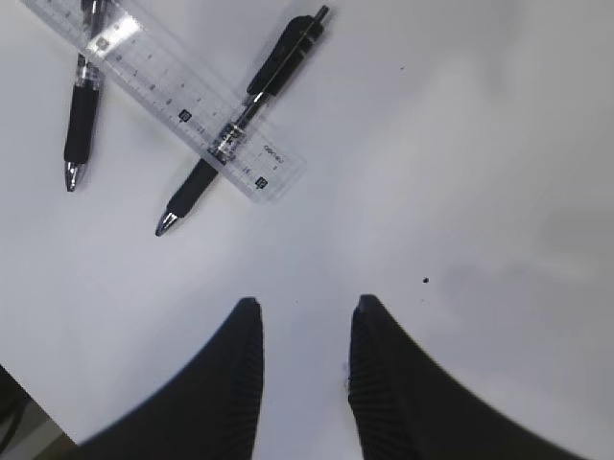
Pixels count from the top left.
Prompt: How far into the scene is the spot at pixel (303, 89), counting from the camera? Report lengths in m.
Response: 0.248m.

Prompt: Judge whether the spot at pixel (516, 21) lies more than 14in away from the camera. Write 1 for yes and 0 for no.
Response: 0

